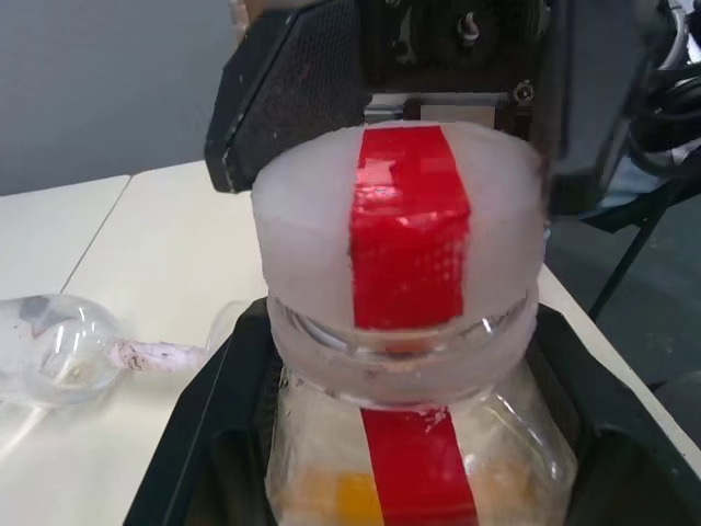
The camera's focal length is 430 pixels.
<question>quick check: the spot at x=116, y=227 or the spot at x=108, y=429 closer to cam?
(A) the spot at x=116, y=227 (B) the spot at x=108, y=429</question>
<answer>(B)</answer>
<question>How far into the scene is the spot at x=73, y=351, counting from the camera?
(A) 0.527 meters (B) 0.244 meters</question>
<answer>(B)</answer>
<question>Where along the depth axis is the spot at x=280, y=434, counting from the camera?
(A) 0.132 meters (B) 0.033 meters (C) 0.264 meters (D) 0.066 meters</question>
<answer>(D)</answer>
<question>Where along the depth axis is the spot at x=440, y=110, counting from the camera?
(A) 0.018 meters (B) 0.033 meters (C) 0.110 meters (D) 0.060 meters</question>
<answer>(C)</answer>
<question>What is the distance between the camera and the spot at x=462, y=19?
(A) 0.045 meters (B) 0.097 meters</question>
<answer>(B)</answer>
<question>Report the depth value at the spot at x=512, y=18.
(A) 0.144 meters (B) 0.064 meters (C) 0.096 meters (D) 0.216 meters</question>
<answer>(C)</answer>
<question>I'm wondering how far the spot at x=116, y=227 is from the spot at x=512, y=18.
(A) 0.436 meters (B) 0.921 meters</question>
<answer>(A)</answer>
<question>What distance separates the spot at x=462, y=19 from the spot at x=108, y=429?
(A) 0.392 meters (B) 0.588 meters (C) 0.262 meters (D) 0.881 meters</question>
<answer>(C)</answer>
